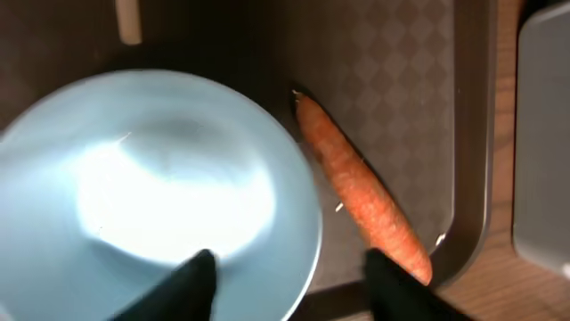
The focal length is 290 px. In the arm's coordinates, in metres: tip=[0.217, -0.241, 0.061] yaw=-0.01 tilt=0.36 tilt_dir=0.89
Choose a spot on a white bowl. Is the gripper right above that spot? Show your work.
White bowl: pixel (160, 186)
Where the gripper would land: (261, 210)
Offset right in the picture: about -0.048 m
Offset up in the picture: about 0.014 m
Picture right, in the arm's axes = (cos(yaw), sin(yaw)) = (cos(-0.01), sin(-0.01)) = (1.000, -0.010)
Picture up, in the arm's axes = (-sin(yaw), cos(yaw)) = (0.010, 1.000)
Move = offset right * picture right + offset up * picture up = -0.048 * (1.000, -0.010) + 0.014 * (0.010, 1.000) = (-0.048, 0.014) m
Target = tip + move = (0.217, -0.241) + (-0.048, 0.014) = (0.169, -0.227) m
Length of the move = sqrt((-0.048)^2 + 0.014^2) = 0.050 m
Lined up (within 0.02 m)? 0.050 >= 0.02, so no
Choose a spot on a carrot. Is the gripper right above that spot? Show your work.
Carrot: pixel (361, 201)
Where the gripper would land: (261, 210)
Offset right in the picture: about 0.050 m
Offset up in the picture: about 0.004 m
Picture right, in the arm's axes = (cos(yaw), sin(yaw)) = (cos(-0.01), sin(-0.01)) = (1.000, -0.010)
Picture up, in the arm's axes = (-sin(yaw), cos(yaw)) = (0.010, 1.000)
Move = offset right * picture right + offset up * picture up = 0.050 * (1.000, -0.010) + 0.004 * (0.010, 1.000) = (0.050, 0.004) m
Target = tip + move = (0.217, -0.241) + (0.050, 0.004) = (0.267, -0.237) m
Length of the move = sqrt(0.050^2 + 0.004^2) = 0.050 m
Lined up (within 0.02 m)? 0.050 >= 0.02, so no
